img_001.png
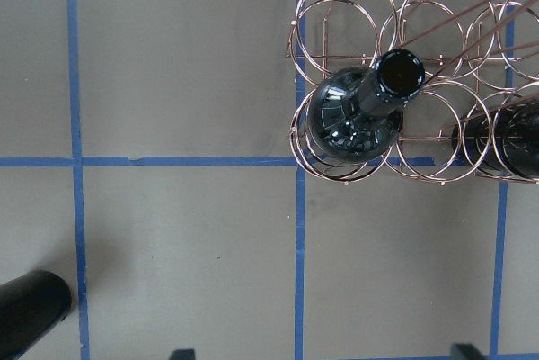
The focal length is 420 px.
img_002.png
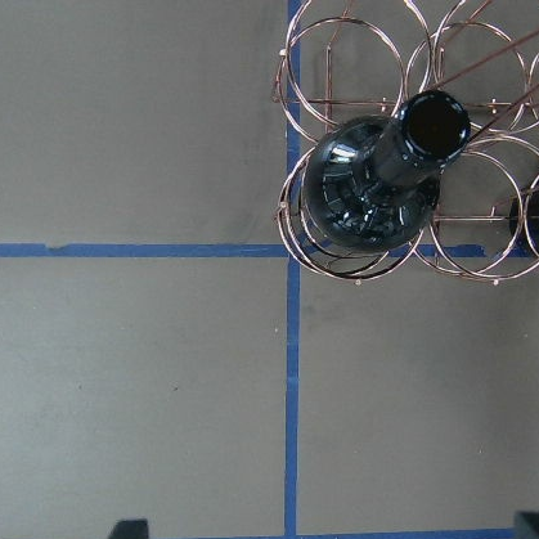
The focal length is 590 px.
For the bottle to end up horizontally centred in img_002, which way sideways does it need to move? left
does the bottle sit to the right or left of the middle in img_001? right
